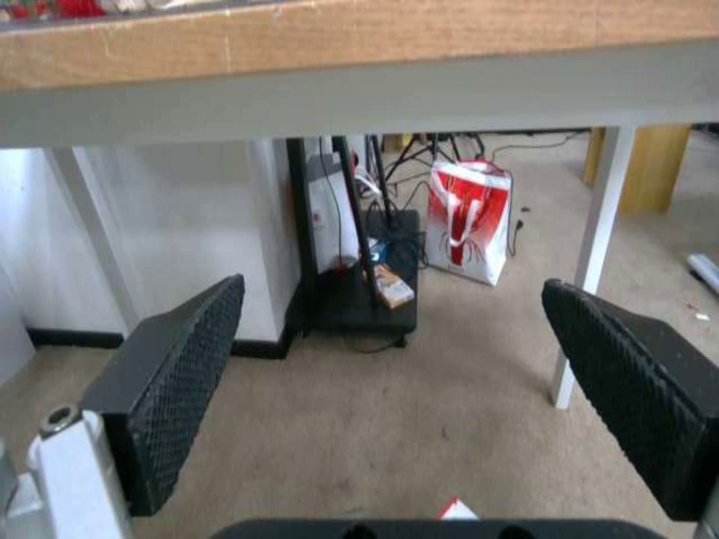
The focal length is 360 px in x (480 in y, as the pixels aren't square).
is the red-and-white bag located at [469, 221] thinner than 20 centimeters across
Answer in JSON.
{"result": false}
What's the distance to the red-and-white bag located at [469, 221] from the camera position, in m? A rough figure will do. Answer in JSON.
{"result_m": 1.26}
